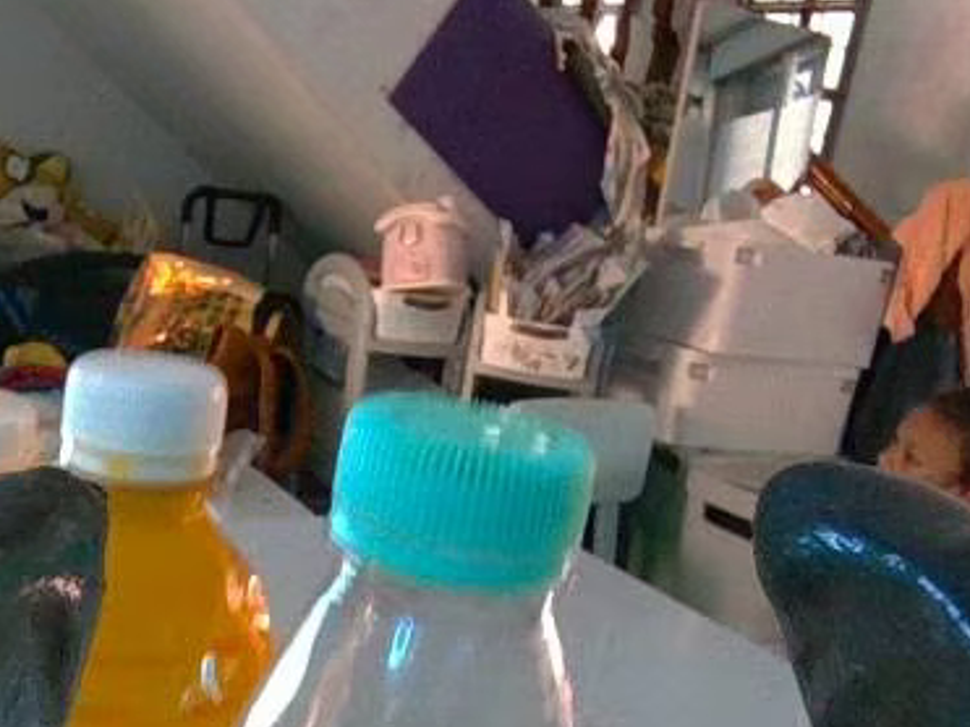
Prompt: i need the depth for the ribbed teal cap near x=458, y=495
Use a full sentence.
Response: The ribbed teal cap near x=458, y=495 sits 11.6cm from the camera.

Prompt: open gripper how much for the ribbed teal cap near x=458, y=495? Use a full sentence.
Response: A grasp on the ribbed teal cap near x=458, y=495 requires a jaw opening of about 2.9cm.

